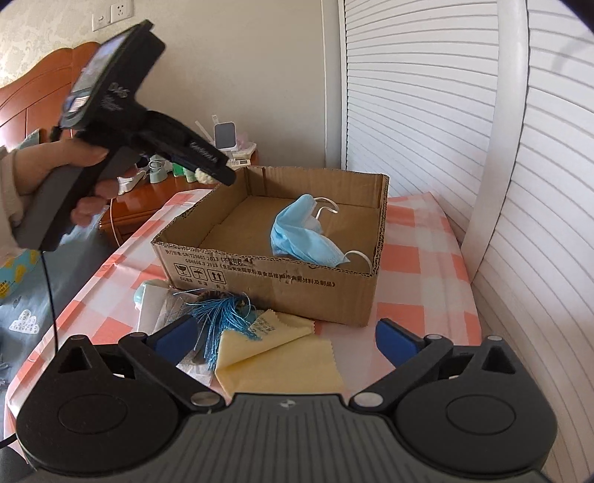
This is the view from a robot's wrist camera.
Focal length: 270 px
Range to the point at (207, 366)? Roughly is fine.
25 cm from the camera.

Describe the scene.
An open cardboard box sits on a checked cloth, with a light blue face mask hanging over its edge. A yellow cloth and a bundle of blue strands lie in front of it, and a hand holds a black device on the left. Behind are a wooden headboard, a nightstand and white slatted panels.

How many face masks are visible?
Just one

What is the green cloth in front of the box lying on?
The cloth in front of the box is yellow, not green, and it lies on a checked tablecloth.

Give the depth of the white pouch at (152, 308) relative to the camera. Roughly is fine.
I'd say 28 cm.

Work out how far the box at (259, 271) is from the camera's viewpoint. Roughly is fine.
It's roughly 27 cm from the lens.

